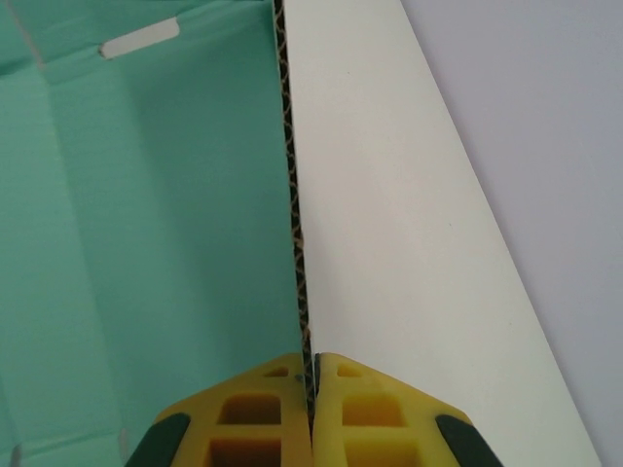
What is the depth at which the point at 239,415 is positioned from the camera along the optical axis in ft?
0.239

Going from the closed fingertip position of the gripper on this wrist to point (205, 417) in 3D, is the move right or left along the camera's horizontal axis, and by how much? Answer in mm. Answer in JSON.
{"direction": "left", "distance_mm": 19}

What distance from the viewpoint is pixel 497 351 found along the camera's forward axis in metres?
0.402

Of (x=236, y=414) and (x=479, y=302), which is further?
(x=479, y=302)

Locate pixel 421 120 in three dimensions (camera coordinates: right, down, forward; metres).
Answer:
(0.127, -0.134, 0.449)

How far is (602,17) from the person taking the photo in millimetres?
368

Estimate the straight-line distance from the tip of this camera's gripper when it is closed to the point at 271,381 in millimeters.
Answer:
21

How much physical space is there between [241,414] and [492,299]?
0.413m

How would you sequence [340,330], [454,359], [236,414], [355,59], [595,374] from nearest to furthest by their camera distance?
[236,414]
[340,330]
[454,359]
[355,59]
[595,374]

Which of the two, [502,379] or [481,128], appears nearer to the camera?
[502,379]

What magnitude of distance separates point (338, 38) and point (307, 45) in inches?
2.06

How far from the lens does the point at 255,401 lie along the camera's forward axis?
73mm

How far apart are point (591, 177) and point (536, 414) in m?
0.265

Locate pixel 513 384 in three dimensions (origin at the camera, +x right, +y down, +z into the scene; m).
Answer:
(0.212, 0.161, 0.401)

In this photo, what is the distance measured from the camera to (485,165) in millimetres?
488

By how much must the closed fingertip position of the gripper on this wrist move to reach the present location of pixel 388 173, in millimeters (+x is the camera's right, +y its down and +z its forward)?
(74, -95, 285)

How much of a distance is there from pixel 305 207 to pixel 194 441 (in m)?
0.248

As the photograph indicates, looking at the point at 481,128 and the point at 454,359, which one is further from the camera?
the point at 481,128

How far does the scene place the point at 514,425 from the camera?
1.247ft

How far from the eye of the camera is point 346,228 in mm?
321

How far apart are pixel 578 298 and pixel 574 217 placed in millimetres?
100

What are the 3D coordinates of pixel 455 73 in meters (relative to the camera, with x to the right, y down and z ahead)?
(0.182, -0.206, 0.486)

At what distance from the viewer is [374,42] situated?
0.438 meters

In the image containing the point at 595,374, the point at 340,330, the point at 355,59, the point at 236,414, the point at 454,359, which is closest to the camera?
the point at 236,414

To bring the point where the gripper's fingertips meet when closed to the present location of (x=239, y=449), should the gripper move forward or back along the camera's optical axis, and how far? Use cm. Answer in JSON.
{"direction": "back", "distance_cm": 3.3}

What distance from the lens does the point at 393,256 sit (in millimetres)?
346

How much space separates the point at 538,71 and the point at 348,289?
1.100 feet
